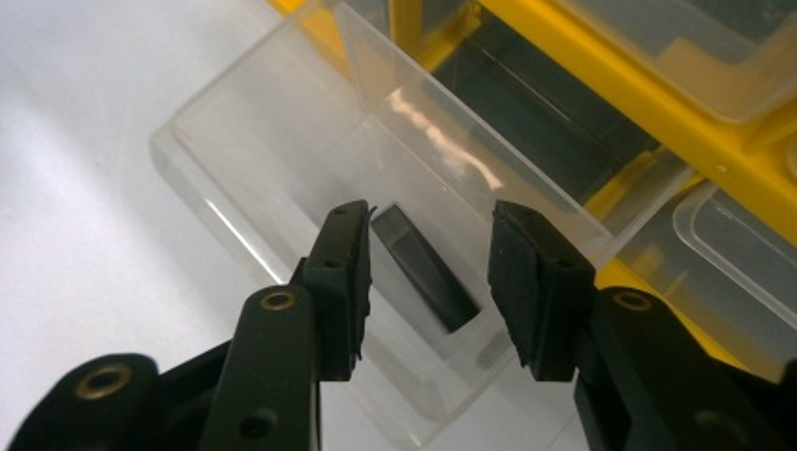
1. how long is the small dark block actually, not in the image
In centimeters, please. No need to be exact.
6 centimetres.
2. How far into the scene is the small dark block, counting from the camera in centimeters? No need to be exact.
18 centimetres.
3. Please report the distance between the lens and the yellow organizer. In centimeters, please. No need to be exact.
10 centimetres.
